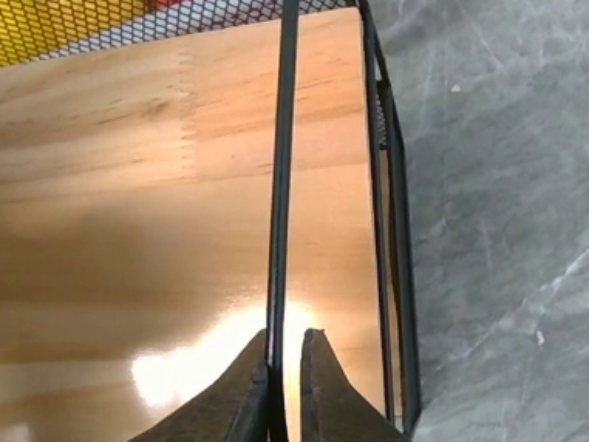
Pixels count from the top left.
In terms of depth, which comes first from the camera: the surface at (305, 115) or the surface at (514, 235)? Answer in JSON. Answer: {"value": "surface at (305, 115)"}
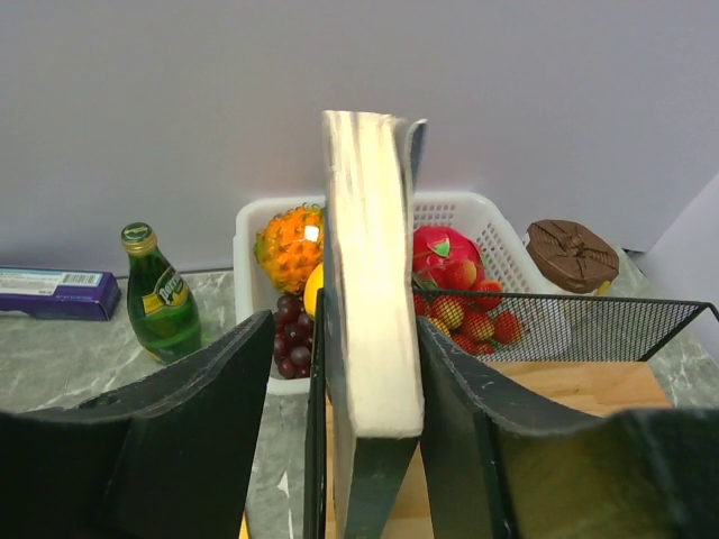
In terms of depth, which comes first from the camera: the surface at (597, 76) or the surface at (657, 426)? Answer in JSON. Answer: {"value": "surface at (657, 426)"}
